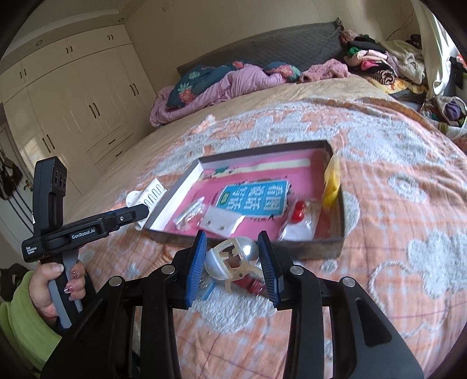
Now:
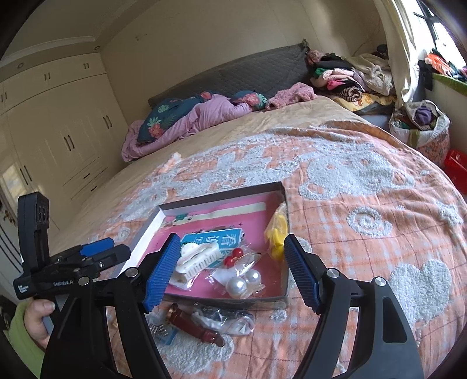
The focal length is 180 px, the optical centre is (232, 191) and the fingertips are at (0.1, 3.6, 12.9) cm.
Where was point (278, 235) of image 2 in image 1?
[336, 178]
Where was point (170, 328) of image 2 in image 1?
[209, 280]
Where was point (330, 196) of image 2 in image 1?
[371, 160]
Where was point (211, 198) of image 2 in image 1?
[254, 152]
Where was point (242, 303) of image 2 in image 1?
[298, 247]
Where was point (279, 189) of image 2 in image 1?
[324, 147]
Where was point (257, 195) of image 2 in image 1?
[301, 152]
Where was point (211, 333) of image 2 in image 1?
[259, 283]
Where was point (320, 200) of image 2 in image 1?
[362, 162]
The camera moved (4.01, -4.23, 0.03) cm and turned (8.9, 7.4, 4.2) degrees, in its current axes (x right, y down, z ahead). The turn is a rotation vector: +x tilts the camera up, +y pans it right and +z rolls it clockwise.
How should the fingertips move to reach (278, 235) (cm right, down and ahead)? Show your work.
Same point in image 1: (336, 178)
Lens distortion: too large to triangulate
Depth by eye ≈ 19.1 cm
Right of the camera ≈ 5.2 cm
Down from the camera ≈ 4.9 cm
From the fingertips = (right, down, depth) - fingertips = (5.2, 4.9, 19.1) - (0.1, 3.6, 12.9) = (5.1, 1.3, 6.2) cm
Between the fingers? no
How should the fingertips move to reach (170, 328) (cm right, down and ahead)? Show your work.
Same point in image 1: (209, 280)
Lens distortion: too large to triangulate
Depth by eye ≈ 17.4 cm
Right of the camera ≈ -8.2 cm
Down from the camera ≈ 18.0 cm
From the fingertips = (right, down, depth) - fingertips = (-8.2, 18.0, 17.4) - (0.1, 3.6, 12.9) = (-8.3, 14.4, 4.5) cm
Between the fingers? no
